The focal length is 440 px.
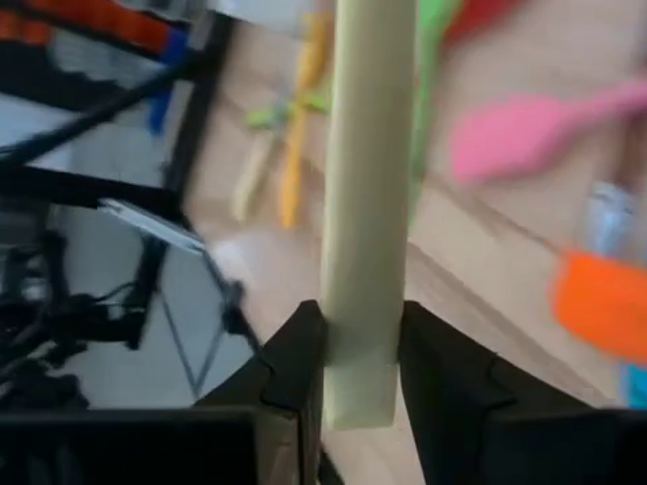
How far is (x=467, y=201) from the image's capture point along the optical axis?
0.28 m

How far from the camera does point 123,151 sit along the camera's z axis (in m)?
3.79

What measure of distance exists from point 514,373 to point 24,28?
281.5cm

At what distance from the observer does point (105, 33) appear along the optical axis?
7.438 ft

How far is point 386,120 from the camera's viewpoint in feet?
0.30

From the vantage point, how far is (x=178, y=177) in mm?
647

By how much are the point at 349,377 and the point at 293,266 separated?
0.32 metres

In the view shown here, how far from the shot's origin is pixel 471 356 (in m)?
0.07

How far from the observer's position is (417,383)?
0.09 meters

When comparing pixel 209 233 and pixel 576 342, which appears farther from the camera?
pixel 209 233

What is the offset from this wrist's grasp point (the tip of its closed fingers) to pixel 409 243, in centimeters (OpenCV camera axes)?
(5.1, -1.9, 19.9)

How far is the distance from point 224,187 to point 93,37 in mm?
2241

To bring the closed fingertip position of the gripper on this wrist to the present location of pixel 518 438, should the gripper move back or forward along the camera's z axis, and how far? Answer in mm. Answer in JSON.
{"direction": "back", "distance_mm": 58}

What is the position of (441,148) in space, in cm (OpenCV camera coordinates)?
(7.9, -6.3, 29.5)

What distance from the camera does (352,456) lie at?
1.074ft

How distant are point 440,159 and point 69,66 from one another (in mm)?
2643

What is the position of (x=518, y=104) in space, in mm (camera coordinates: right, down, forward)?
(105, -75, 238)

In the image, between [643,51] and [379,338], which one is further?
[643,51]

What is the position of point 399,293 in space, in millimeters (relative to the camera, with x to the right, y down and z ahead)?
(17, 11, 97)

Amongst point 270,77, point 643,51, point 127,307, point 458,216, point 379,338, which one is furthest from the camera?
point 127,307

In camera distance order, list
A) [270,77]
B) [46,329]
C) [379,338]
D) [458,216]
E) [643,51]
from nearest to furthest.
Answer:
[379,338] → [643,51] → [458,216] → [270,77] → [46,329]

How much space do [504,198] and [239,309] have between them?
32.7cm

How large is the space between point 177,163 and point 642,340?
2.001ft

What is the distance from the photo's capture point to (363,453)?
31.9 centimetres

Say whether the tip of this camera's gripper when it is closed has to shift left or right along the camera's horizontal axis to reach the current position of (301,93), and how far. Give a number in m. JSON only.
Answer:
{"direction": "left", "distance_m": 0.030}

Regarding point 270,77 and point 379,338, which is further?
point 270,77

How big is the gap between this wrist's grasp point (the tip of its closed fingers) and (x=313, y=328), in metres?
0.02
